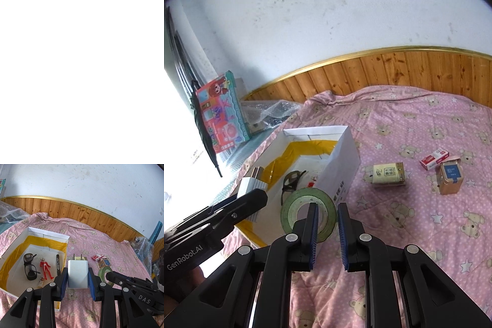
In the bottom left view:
Operator: Need to know how much deeper point x=56, y=205 is than the marker located at x=58, y=263. (Unit: millimetres)
Robot: 242 mm
Operator: Camera-to-white charger located at x=78, y=274 range? (Unit: millimetres)
Robot: 105 mm
Operator: Work out how far the white box located at x=47, y=236 is from the camera's viewpoint. (Unit: millimetres)
Robot: 349 mm
Operator: What's the distance from my viewpoint to point x=70, y=214? (Unit: millimetres)
Robot: 656 mm
Operator: So how far away from us is point x=122, y=232 in this picture? (Unit: millimetres)
Robot: 771 mm
Operator: Between point x=57, y=258 and point x=92, y=245, what's closest to the camera?
Robot: point x=57, y=258
Operator: Can you tell how far point x=131, y=222 is from the camera? (Unit: millimetres)
Robot: 696 mm
